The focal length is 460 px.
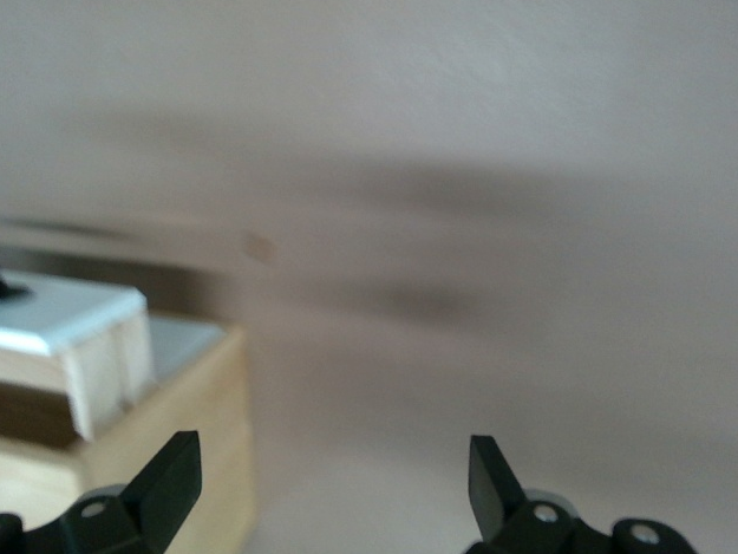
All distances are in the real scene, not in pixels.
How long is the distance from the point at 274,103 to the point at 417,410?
303mm

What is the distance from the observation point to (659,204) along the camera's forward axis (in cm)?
33.1

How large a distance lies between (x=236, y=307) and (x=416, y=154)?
0.740 feet

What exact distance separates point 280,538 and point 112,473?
0.312 metres

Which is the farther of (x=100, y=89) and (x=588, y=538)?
(x=100, y=89)

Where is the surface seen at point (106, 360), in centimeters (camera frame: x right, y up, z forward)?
(-17.5, -5.6, 30.3)

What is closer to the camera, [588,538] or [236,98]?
[588,538]

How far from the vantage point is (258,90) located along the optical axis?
371 millimetres

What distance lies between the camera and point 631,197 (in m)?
0.334

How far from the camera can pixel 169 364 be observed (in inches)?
14.72

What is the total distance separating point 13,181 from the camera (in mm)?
455

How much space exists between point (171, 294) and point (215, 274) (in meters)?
0.058

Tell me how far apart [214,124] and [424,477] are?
39.0cm

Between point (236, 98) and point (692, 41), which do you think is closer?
point (692, 41)

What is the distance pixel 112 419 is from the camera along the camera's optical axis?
0.309 metres

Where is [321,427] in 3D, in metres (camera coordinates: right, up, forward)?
(-0.049, -0.154, 0.470)

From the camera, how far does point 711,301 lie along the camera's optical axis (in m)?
0.345

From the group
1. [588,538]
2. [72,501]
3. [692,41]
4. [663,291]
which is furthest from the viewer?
[663,291]

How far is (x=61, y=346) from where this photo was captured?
26.9cm

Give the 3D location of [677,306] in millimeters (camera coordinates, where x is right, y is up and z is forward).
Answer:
(239, -23, 352)

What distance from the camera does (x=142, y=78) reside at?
0.390 metres

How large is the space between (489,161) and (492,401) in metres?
0.213

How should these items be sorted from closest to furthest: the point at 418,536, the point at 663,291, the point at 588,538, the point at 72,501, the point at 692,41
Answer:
the point at 588,538
the point at 72,501
the point at 692,41
the point at 663,291
the point at 418,536
